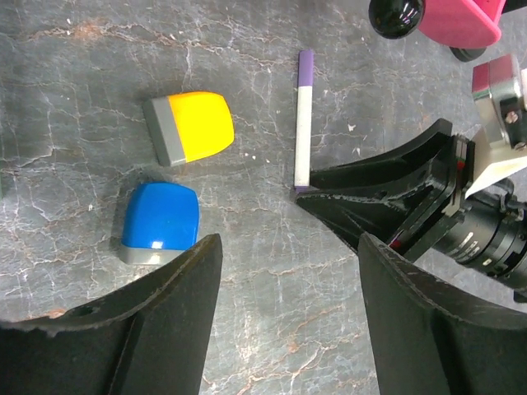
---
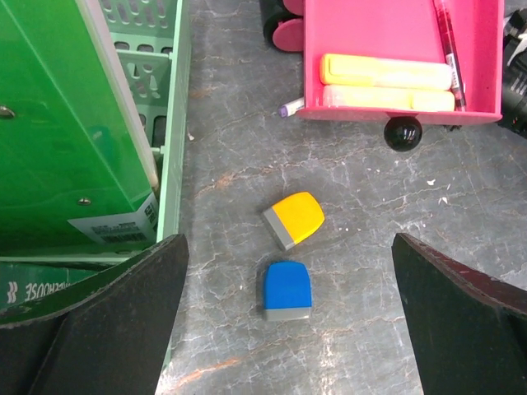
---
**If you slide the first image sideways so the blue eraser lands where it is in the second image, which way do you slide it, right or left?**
right

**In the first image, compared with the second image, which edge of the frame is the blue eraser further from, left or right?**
right

